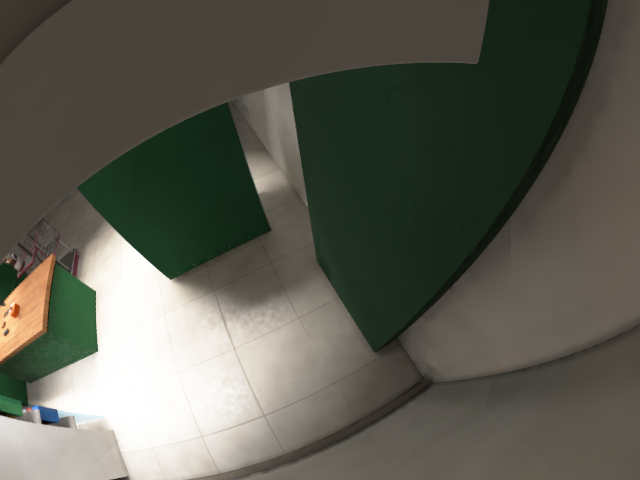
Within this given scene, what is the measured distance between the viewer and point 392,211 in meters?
0.68

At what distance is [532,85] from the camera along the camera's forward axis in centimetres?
18.1

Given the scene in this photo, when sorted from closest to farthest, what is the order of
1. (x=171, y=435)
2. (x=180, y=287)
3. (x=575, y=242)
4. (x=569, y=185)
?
(x=569, y=185), (x=575, y=242), (x=171, y=435), (x=180, y=287)

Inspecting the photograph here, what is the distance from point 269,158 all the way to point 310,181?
209.4 centimetres

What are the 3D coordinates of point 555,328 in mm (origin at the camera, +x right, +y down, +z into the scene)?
(682, 256, 435)

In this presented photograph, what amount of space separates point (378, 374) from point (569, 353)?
56.33 inches

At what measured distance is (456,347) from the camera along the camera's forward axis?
3.279 feet

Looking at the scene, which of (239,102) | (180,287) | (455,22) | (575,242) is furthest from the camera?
(239,102)

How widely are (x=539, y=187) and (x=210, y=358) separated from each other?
2251 mm

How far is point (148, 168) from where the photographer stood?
4.258 ft

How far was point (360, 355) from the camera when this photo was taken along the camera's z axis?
170.6cm

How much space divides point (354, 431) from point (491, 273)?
1.39 meters

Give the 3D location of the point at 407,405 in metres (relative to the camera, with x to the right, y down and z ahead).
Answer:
(0.572, 1.083, 1.268)

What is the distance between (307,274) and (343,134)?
1555 millimetres

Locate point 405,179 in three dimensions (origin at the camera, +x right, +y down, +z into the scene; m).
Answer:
(0.207, -0.147, 0.554)

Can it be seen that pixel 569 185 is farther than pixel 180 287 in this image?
No

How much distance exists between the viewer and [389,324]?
111.8 cm

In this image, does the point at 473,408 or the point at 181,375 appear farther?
the point at 181,375

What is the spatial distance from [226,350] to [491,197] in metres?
2.04

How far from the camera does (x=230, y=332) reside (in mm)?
1861

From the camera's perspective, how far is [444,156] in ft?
1.33

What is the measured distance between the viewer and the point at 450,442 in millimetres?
496

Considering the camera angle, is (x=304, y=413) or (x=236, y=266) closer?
(x=304, y=413)
